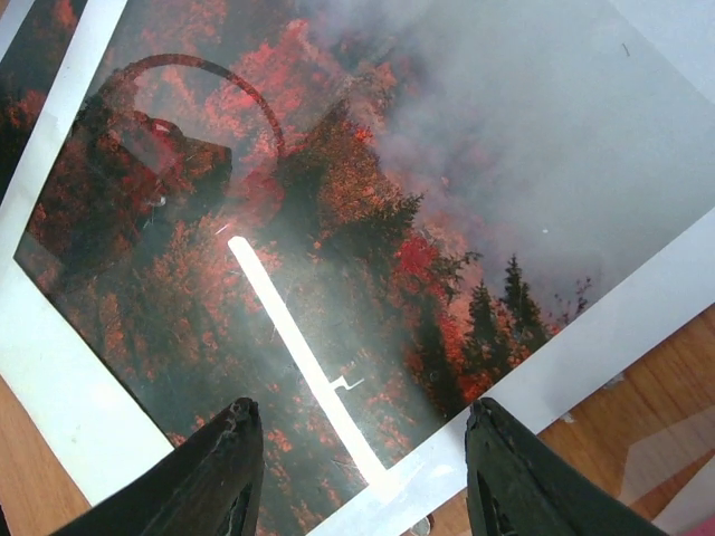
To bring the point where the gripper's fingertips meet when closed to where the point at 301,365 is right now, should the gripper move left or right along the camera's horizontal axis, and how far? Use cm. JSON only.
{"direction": "left", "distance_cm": 2.0}

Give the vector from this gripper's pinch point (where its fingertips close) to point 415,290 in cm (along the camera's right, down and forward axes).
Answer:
(1.6, -2.5, 3.3)

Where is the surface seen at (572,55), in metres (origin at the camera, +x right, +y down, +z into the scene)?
(0.057, -0.056, 0.114)

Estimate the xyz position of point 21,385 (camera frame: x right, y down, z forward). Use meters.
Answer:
(-0.159, 0.057, 0.205)

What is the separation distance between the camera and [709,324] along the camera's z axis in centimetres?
10.3

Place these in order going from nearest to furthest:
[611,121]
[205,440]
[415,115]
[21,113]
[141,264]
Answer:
[205,440] → [611,121] → [415,115] → [141,264] → [21,113]

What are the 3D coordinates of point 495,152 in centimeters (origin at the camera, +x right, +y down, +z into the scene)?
(3.8, -3.2, 12.1)

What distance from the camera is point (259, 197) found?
15.3 cm

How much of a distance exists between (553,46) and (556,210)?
4.4cm

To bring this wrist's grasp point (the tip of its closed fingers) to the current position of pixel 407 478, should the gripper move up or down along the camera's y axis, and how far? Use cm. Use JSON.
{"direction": "down", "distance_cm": 3.0}

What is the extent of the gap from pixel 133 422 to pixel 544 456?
0.540ft

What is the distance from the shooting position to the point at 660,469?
0.11 meters

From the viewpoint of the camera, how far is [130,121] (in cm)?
18.1

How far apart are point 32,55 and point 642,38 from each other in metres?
0.26

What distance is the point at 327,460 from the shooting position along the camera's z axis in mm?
139

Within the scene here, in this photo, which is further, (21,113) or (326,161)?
(21,113)

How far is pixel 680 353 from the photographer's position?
10.5cm

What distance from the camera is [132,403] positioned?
175 millimetres

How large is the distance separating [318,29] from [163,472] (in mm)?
139

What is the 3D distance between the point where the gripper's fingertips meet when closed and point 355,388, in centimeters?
4.0

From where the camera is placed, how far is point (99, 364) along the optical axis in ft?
0.60

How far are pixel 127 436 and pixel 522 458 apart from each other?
0.17m

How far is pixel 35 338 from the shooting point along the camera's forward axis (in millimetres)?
202

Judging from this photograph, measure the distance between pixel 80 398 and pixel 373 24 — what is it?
0.624ft

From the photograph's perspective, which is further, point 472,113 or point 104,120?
point 104,120

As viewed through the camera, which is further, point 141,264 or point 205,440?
point 141,264

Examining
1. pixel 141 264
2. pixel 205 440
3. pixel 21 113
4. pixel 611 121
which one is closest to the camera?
pixel 205 440
